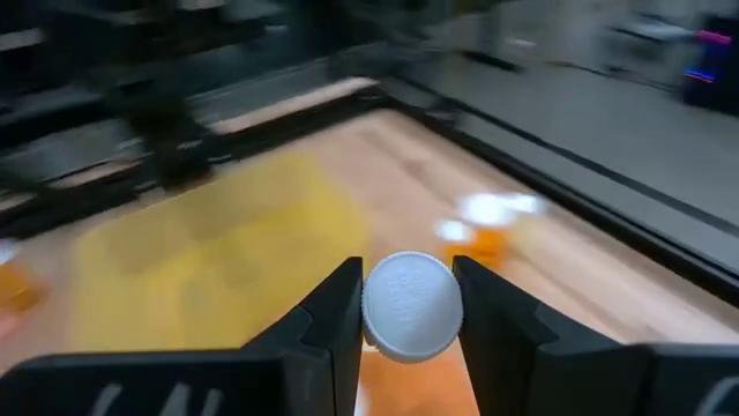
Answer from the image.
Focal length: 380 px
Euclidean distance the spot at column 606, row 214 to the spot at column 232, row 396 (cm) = 45.1
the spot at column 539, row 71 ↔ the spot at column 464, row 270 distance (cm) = 352.8
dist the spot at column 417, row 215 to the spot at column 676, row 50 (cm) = 370.9
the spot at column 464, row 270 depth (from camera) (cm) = 9.4
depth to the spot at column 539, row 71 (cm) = 314.6
